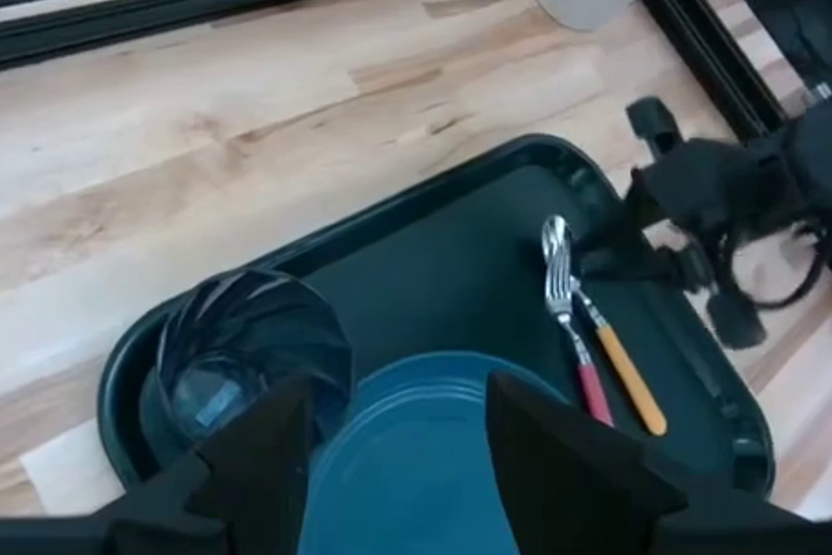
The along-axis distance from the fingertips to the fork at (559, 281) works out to 14.2 in.
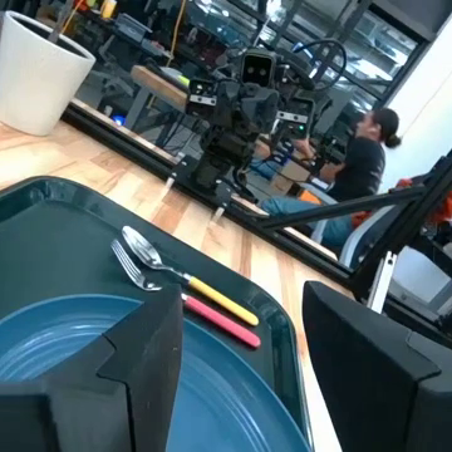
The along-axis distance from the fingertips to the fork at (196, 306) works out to 11.5 in.
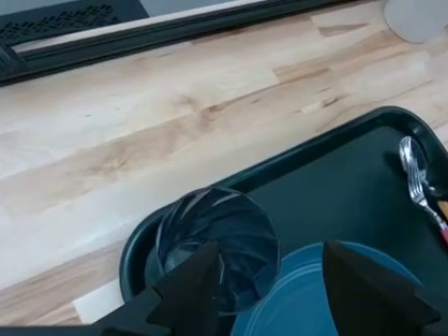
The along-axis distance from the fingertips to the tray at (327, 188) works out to 12.2 in.
